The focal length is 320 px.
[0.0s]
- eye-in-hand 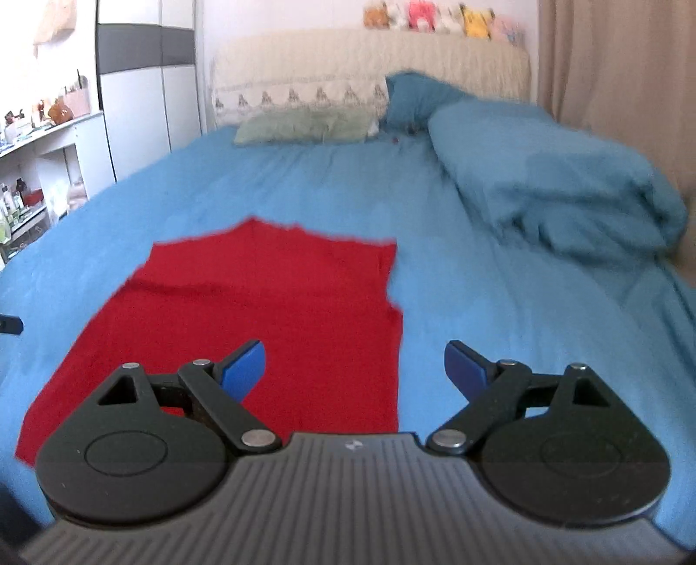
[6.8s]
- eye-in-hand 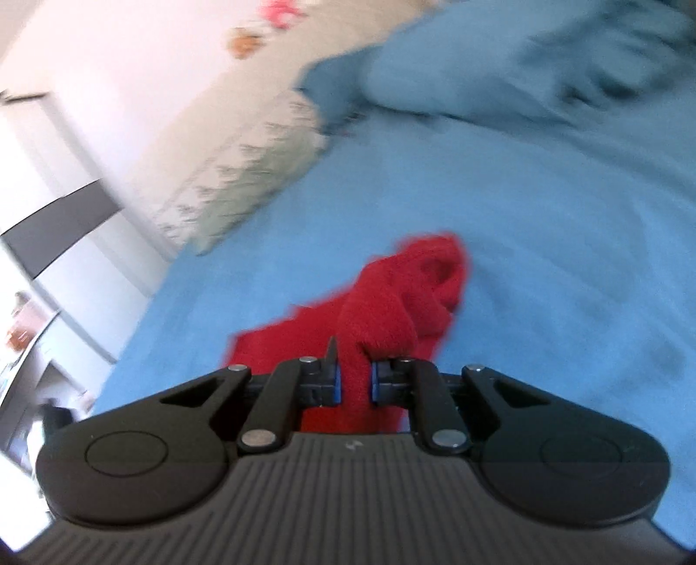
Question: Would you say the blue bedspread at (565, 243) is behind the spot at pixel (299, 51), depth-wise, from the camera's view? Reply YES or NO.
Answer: NO

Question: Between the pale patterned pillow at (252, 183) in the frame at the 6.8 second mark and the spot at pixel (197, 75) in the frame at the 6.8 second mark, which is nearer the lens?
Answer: the pale patterned pillow at (252, 183) in the frame at the 6.8 second mark

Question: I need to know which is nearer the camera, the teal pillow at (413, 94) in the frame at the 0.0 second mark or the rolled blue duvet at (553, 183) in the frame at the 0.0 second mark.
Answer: the rolled blue duvet

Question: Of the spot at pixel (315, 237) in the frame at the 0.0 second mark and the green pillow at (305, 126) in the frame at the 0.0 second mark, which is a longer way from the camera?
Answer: the green pillow at (305, 126) in the frame at the 0.0 second mark

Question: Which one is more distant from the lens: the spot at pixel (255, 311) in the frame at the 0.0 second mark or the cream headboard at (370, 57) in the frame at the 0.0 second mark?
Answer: the cream headboard at (370, 57) in the frame at the 0.0 second mark

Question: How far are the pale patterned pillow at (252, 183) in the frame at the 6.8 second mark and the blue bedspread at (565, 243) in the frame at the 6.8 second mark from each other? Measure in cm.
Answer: roughly 106.4 cm

